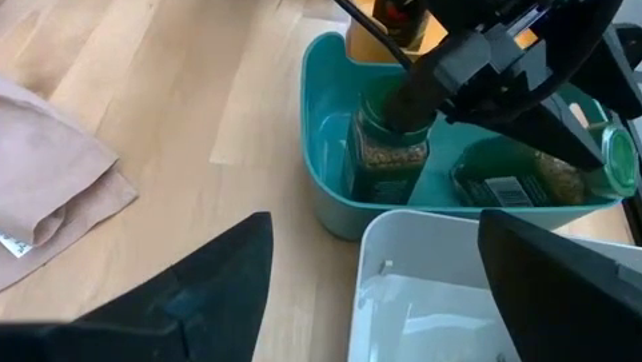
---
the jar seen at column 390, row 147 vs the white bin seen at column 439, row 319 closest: jar
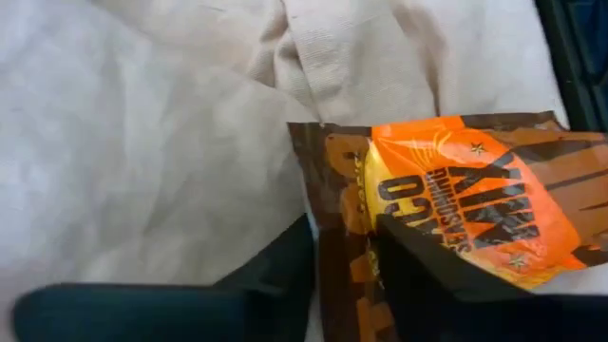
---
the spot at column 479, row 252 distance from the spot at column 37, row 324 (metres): 0.11
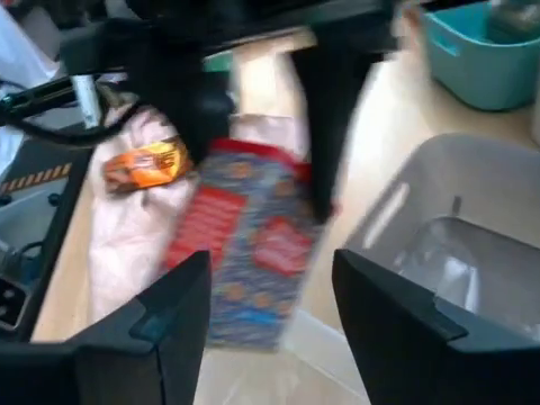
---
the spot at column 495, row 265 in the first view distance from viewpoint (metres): 0.10
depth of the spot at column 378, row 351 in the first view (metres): 0.27
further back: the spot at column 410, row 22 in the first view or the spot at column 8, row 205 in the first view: spot at column 410, row 22 in the first view
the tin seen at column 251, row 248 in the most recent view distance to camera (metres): 0.15
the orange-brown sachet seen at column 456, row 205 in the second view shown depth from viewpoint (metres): 0.10
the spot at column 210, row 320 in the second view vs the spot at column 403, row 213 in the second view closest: spot at column 210, row 320 in the second view
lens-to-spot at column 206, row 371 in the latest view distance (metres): 0.28
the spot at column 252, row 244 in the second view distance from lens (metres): 0.09
